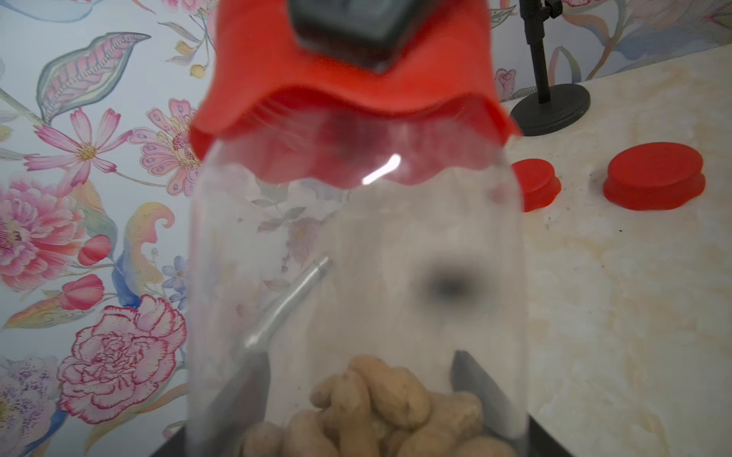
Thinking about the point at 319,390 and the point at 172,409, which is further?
the point at 172,409

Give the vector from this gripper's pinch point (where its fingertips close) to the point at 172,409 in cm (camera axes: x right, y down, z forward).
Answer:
(-30.0, 22.8, 31.0)

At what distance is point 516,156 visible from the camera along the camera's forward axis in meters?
0.417

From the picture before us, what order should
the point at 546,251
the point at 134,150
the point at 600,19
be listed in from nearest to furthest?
the point at 546,251
the point at 134,150
the point at 600,19

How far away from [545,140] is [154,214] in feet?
2.000

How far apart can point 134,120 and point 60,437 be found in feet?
1.305

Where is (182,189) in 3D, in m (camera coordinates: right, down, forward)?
(-0.283, -0.048, 0.402)

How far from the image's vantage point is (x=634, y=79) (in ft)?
1.278

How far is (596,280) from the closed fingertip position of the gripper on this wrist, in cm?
28.0

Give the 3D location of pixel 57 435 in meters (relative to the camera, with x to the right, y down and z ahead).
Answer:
(-0.387, 0.254, 0.325)

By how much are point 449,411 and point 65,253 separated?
474 millimetres

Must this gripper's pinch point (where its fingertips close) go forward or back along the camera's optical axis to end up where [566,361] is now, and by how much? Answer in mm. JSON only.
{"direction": "forward", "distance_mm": 132}

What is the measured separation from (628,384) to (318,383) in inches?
9.52

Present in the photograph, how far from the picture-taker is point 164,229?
0.389 metres

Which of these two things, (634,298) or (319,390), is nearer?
(319,390)

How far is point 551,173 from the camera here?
328 millimetres

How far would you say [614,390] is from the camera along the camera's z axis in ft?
0.660

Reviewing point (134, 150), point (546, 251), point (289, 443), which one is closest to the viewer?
point (289, 443)

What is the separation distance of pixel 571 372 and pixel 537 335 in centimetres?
3.5

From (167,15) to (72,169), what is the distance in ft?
0.811

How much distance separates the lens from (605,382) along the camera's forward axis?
0.678ft

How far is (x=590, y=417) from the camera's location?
7.83 inches

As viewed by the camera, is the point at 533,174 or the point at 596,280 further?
the point at 533,174

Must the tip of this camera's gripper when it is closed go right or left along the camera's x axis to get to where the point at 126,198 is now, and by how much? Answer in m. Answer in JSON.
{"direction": "left", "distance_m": 0.331}

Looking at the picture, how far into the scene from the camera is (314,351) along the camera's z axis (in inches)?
8.98

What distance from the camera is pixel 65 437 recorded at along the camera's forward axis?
33.0 cm

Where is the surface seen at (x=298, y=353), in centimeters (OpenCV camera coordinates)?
(-5.8, 11.2, 23.3)
